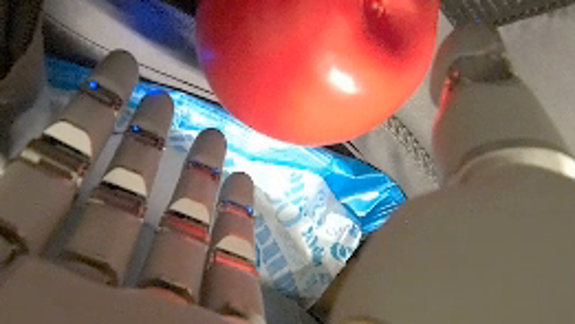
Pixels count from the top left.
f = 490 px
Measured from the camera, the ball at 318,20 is 135 millimeters away.
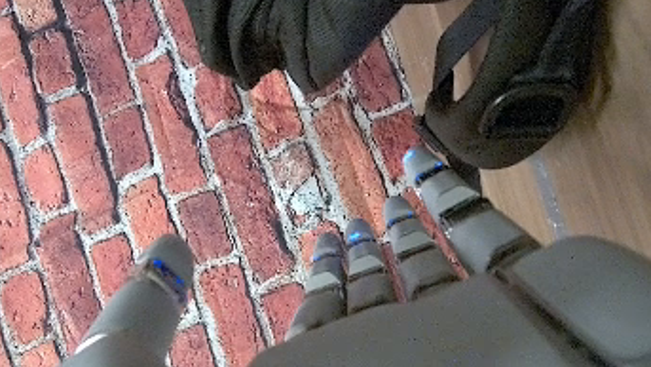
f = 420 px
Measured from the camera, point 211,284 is 542 millimeters away.
